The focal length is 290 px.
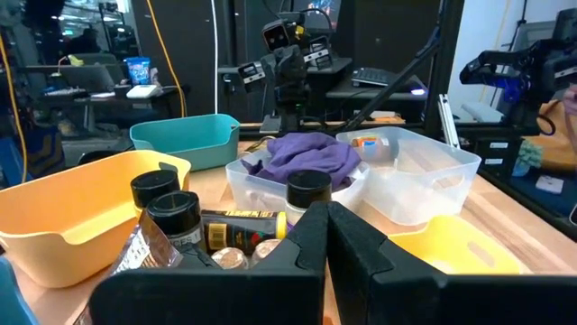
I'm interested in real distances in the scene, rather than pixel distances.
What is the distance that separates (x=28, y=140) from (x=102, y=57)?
860 mm

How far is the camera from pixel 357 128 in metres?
0.782

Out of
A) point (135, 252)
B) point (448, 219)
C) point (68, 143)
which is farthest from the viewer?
point (68, 143)

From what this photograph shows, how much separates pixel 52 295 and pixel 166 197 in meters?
0.172

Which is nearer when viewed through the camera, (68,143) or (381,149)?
(381,149)

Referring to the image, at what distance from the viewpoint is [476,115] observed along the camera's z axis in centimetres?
105.5

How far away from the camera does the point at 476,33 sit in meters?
2.546

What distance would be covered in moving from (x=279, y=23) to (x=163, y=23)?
2355mm

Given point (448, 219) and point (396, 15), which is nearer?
point (448, 219)

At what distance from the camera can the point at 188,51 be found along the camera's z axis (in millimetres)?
2499

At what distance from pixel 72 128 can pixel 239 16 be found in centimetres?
273.1

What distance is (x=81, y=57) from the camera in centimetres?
219.2

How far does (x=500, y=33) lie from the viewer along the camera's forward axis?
2.541 metres

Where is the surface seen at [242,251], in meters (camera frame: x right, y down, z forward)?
(-0.047, 0.083, 0.283)

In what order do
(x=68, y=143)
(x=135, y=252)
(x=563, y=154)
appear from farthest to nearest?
(x=68, y=143), (x=563, y=154), (x=135, y=252)

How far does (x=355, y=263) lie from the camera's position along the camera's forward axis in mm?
68

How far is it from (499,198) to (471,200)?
0.165ft

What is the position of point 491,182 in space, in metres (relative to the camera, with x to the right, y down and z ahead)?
(0.361, 0.031, 0.521)

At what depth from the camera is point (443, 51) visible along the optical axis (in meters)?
0.660

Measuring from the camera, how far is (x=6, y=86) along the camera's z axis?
1.874m

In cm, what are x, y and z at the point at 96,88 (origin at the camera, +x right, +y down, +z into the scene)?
(-137.5, -54.1, 204.3)

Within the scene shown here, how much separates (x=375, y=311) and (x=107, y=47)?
3.733 metres

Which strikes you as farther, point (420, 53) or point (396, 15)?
point (396, 15)
